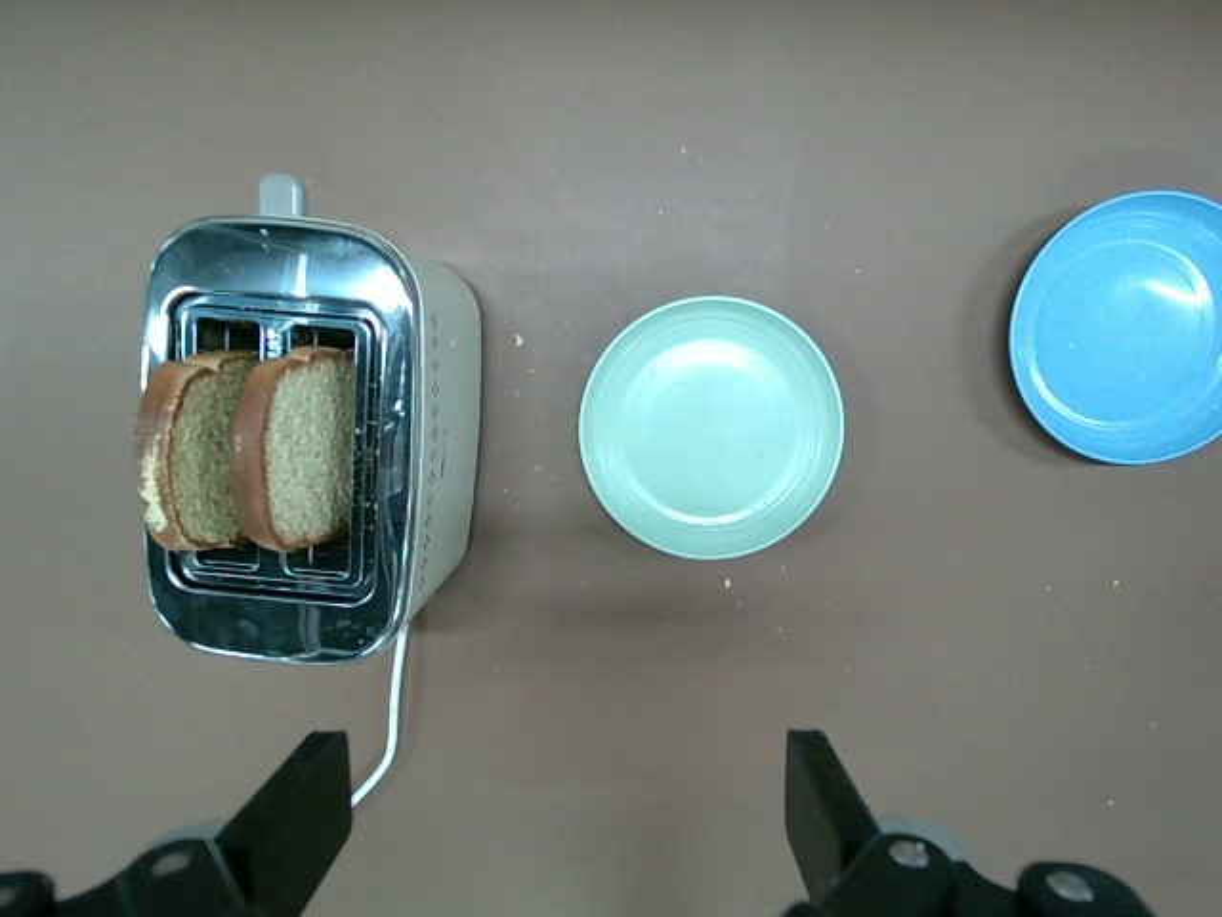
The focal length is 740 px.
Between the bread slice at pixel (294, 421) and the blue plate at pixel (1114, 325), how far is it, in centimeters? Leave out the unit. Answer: 57.4
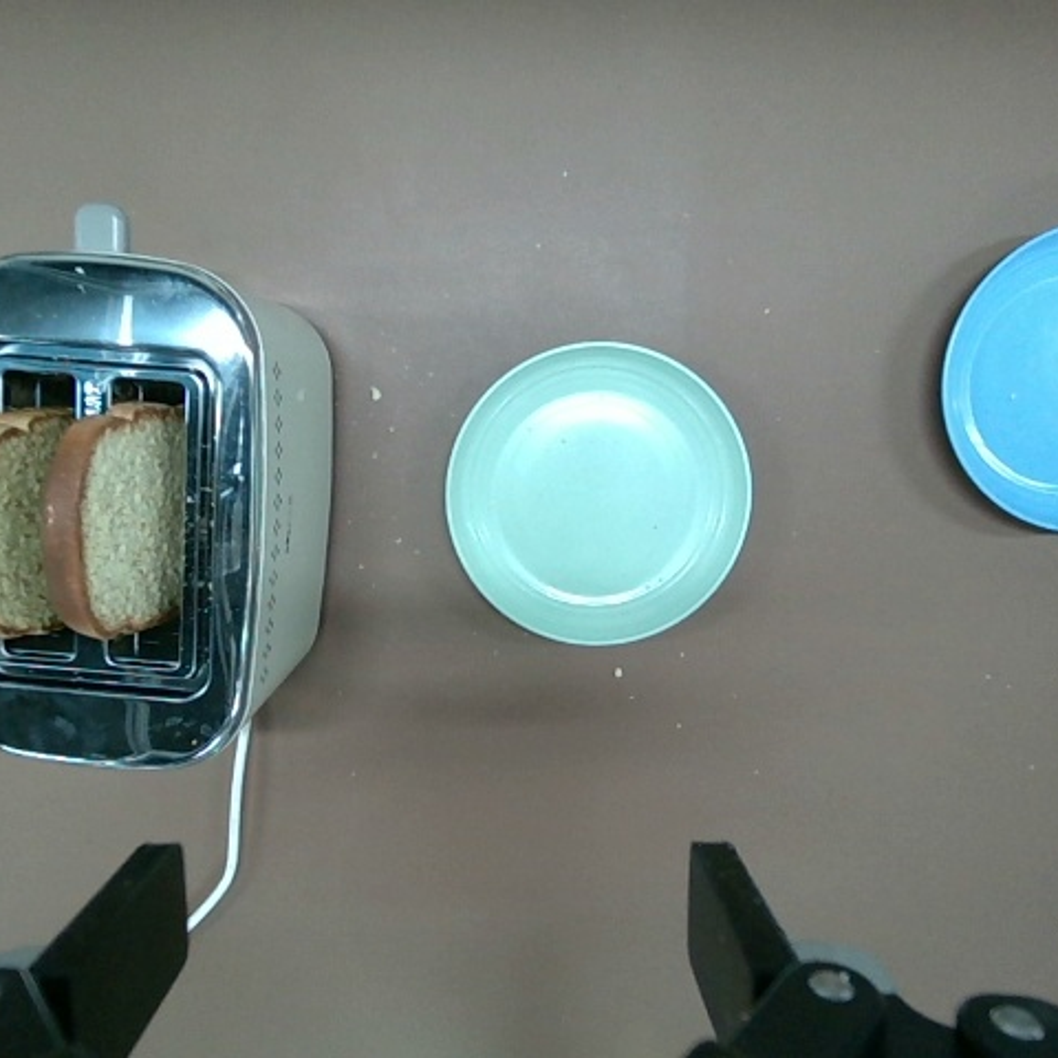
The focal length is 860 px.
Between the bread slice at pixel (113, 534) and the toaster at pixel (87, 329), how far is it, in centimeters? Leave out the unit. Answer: 9.7
